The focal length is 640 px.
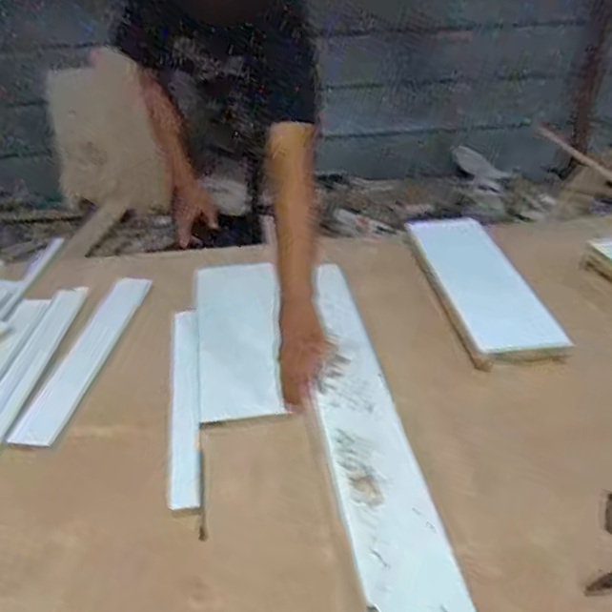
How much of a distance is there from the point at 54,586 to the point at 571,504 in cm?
66.7

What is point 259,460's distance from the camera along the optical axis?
908 mm

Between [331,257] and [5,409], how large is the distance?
660mm

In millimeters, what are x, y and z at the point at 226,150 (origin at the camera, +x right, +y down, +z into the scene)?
(-190, -372, 1524)

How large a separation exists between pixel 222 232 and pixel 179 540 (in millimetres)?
853

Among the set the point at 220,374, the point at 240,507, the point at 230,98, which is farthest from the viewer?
the point at 230,98

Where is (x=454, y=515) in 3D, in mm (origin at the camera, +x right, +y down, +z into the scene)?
(198, 279, 851)

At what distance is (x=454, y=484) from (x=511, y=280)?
1.564 ft

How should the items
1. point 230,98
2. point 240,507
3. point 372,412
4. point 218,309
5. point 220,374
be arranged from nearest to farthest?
point 240,507
point 372,412
point 220,374
point 218,309
point 230,98

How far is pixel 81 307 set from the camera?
121.8cm

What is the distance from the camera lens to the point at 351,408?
982 millimetres

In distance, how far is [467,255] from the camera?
1.311 metres

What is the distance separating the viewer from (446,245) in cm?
134.3

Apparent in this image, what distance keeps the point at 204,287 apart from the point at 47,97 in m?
1.807

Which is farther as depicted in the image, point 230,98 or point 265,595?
point 230,98

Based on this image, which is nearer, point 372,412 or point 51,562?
point 51,562

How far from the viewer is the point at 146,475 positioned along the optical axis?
2.923 ft

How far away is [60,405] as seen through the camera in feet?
3.292

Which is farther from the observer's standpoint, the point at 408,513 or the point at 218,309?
the point at 218,309

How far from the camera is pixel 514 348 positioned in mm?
1086

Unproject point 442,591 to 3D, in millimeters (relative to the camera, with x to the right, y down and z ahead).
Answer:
(157, 328, 732)

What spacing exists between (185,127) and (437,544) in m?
1.155

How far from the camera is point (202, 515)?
2.740 ft
